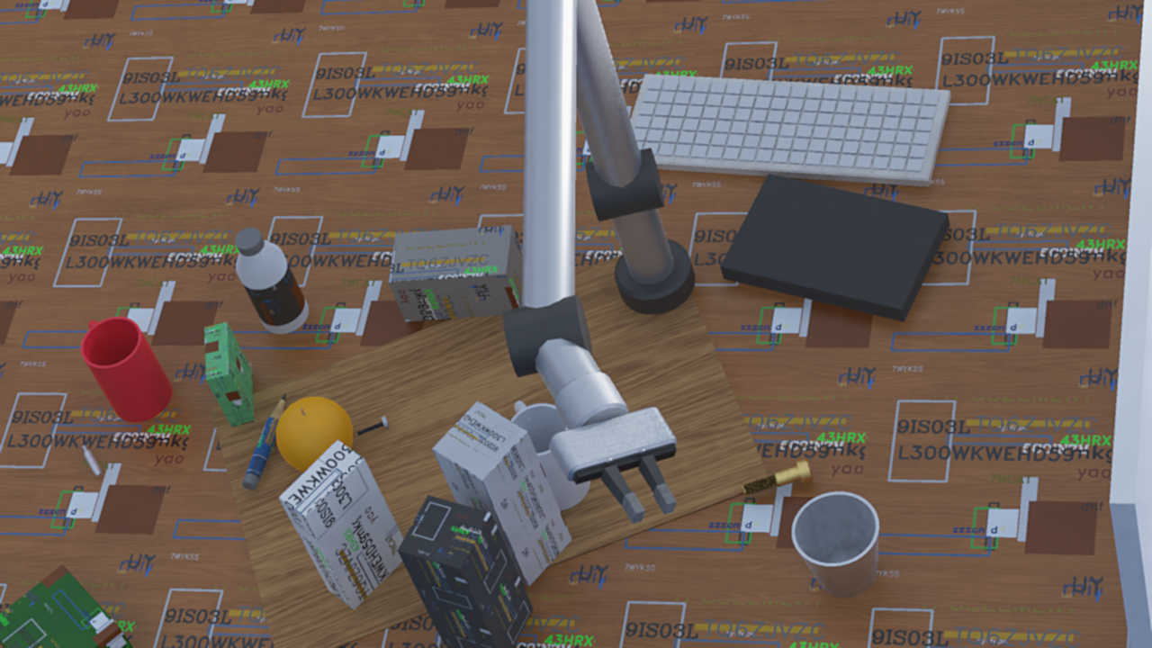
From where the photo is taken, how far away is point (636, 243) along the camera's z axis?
313.5 centimetres

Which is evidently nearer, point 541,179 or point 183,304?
point 541,179

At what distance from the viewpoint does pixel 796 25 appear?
3.421 metres

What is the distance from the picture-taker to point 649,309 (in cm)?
319.8

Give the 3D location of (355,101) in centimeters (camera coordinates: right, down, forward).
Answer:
(-26.1, -26.4, 350.4)

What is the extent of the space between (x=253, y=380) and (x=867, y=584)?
0.760m

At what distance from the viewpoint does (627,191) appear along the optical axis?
10.056 feet

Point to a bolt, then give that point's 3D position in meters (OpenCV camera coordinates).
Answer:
(781,478), at (0.210, 0.158, 3.022)

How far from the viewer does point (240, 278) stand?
325.0 centimetres

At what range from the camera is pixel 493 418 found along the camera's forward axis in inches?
114.97

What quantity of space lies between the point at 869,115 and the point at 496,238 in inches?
17.44

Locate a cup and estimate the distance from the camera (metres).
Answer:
(839, 542), 2.972 metres

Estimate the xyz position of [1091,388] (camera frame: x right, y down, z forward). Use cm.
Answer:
(52.9, 6.6, 303.1)

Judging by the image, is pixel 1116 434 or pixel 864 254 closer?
pixel 1116 434

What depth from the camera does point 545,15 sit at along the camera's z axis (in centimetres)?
281.7

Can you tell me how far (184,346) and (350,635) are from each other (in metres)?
0.463

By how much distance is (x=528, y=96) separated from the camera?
280.2cm

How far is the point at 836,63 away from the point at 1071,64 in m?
0.267
